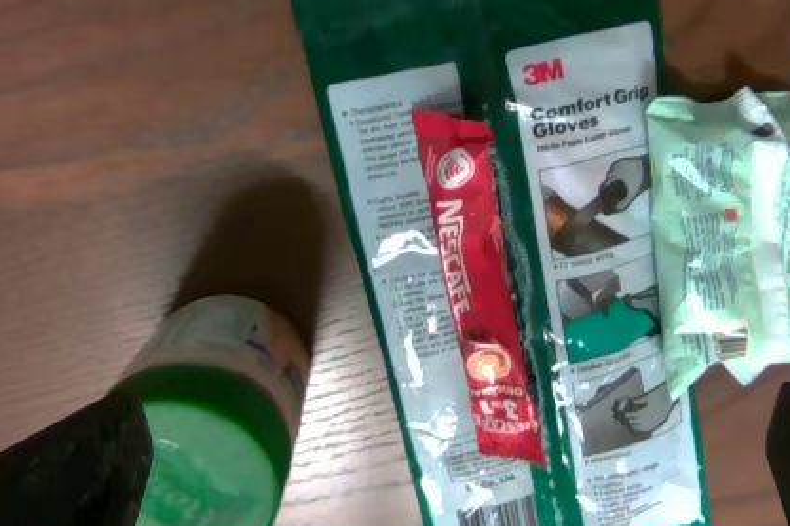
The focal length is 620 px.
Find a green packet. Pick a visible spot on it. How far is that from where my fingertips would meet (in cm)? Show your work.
Where the fingertips would meet: at (445, 444), depth ≈ 9.5 cm
Green packet: at (741, 147), depth ≈ 23.9 cm
Ahead = object depth - fingertip depth = 23.9 - 9.5 = 14.4 cm
Right of the fingertips ≈ 11.5 cm
Down from the fingertips ≈ -6.2 cm
Straight-line distance = √(ahead² + right² + down²) = √(14.4² + 11.5² + (-6.2)²) = 19.4 cm
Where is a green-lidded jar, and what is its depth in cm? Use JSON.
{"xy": [217, 373], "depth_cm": 19.4}
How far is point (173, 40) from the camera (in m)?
0.233
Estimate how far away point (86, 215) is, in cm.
24.7
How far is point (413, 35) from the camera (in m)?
0.235
